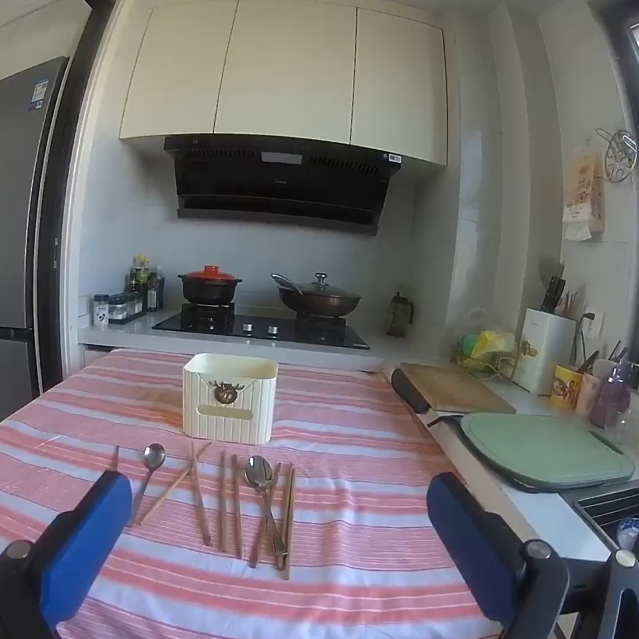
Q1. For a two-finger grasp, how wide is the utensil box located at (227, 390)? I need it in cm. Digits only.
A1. 15.6

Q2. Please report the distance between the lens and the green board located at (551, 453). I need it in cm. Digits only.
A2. 48.7

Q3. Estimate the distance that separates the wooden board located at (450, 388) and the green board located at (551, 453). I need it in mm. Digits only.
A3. 327

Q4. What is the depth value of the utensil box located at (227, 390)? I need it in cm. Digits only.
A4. 59.2

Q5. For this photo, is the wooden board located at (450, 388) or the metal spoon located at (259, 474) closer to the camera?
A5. metal spoon

